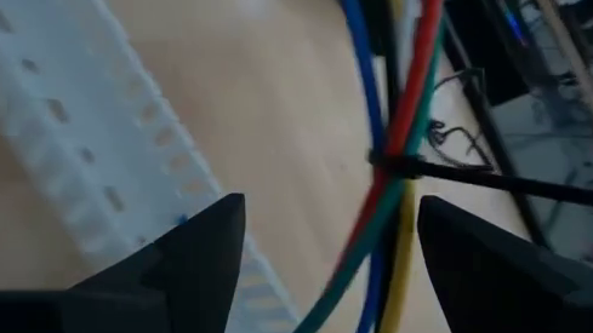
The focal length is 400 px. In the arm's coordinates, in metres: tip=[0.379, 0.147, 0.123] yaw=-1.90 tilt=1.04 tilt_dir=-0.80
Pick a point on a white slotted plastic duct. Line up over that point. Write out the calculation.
White slotted plastic duct: pixel (33, 33)
Spot straight below the gripper: (339, 207)
Error right in the picture ≈ -0.090 m
Error up in the picture ≈ 0.100 m
Picture right, in the arm's axes = (cos(yaw), sin(yaw)) = (cos(-1.90), sin(-1.90)) = (-0.323, -0.946)
Picture up, in the arm's axes = (-sin(yaw), cos(yaw)) = (0.946, -0.323)
Move = error right * picture right + error up * picture up = -0.090 * (-0.323, -0.946) + 0.100 * (0.946, -0.323) = (0.124, 0.053) m
Target = tip + move = (0.379, 0.147) + (0.124, 0.053) = (0.503, 0.200) m
Length of the move = sqrt(0.124^2 + 0.053^2) = 0.135 m
Lined up to begin with (within 0.02 m)? 0.135 >= 0.02, so no
